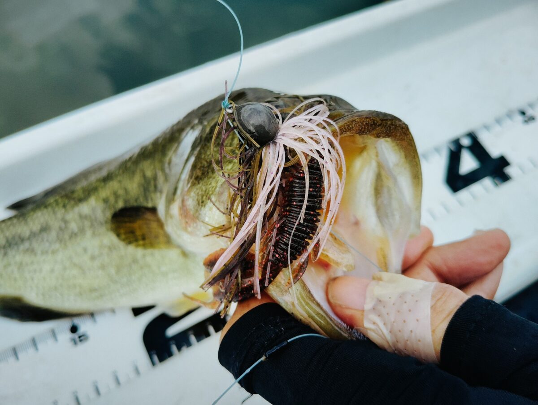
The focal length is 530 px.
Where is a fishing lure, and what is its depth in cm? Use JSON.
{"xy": [274, 193], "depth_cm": 21.2}
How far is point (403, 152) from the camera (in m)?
0.251
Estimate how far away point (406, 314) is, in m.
0.232
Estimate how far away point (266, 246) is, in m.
0.225
